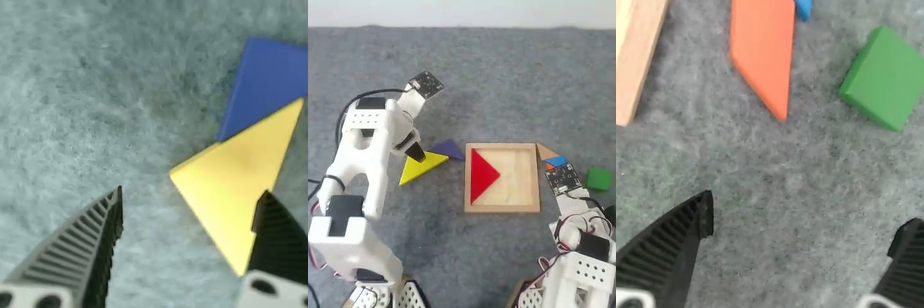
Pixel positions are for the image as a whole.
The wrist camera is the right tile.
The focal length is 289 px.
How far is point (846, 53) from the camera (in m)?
0.137
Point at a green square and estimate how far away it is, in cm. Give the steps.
Pixel: (884, 77)
Edges: (865, 114), (908, 46)
Apparent size = sqrt((908 - 865)^2 + (114 - 46)^2) = 80 px
Real size: about 3.6 cm
Distance from the camera = focal length * real size / apparent size = 289 * 3.6 / 80 = 13.0 cm
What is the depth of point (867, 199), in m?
0.151
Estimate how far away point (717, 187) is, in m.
0.130
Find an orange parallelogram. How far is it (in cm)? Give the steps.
Pixel: (763, 52)
Edges: (732, 60), (791, 60)
Apparent size = 791 - 732 = 59 px
Real size: about 2.5 cm
Distance from the camera = focal length * real size / apparent size = 289 * 2.5 / 59 = 12.2 cm
